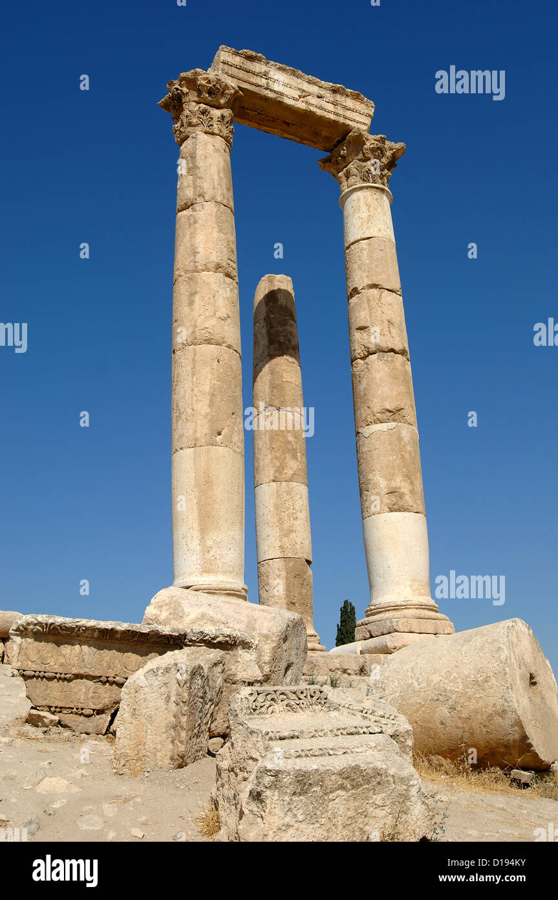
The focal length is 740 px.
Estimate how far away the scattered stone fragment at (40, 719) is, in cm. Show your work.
Edges: (26, 716), (59, 723)
Actual span ≈ 29.7 cm
Span in the image = √((59 - 26)² + (723 - 716)²) = 34 px
Depth = focal length · actual span / span in the image = 740 · 29.7 / 34 = 646.4 cm
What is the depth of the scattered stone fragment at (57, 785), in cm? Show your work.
Edges: (35, 789), (79, 789)
Actual span ≈ 30.3 cm
Span in the image = 79 - 35 = 44 px
Depth = focal length · actual span / span in the image = 740 · 30.3 / 44 = 509.6 cm
